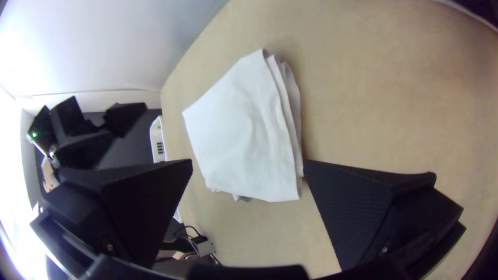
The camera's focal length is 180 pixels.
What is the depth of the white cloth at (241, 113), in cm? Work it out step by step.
Actual span: about 21.6 cm
Opposite edges: (239, 60), (245, 196)
Span in the image = sqrt((245 - 239)^2 + (196 - 60)^2) = 136 px
Distance from the camera = focal length * actual span / span in the image = 180 * 21.6 / 136 = 28.6 cm
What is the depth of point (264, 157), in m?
0.246
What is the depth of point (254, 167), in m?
0.255
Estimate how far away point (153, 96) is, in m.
1.287
